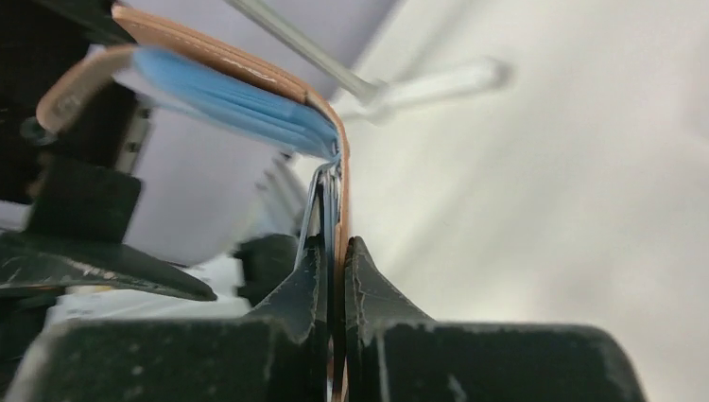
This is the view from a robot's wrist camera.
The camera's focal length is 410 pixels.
Guess how far pixel (537,151) is from the lens.
(a) 24.7 cm
(b) 40.6 cm
b
How far apart are pixel (164,79) and pixel (458,17) in real space, point to point?
(a) 50.1 cm
(b) 104.7 cm
(c) 218.8 cm
a
From the camera's viewpoint, is pixel (321,193) closer in than pixel (361,72)?
(a) Yes
(b) No
a
Depth check: is pixel (522,201) in front of pixel (37,118) from the camera's point of view?
(a) No
(b) Yes
a
From this vantage point, how far off is pixel (458,17)?
(a) 19.3 cm
(b) 32.1 cm
(c) 11.6 cm
(d) 53.3 cm
d
Report the depth value at pixel (164,79).
(a) 6.6 cm
(b) 11.7 cm
(c) 20.8 cm
b
Estimate the distance that separates pixel (321,193) and pixel (522,201).
(a) 32.4 cm
(b) 49.7 cm
(c) 76.4 cm
a
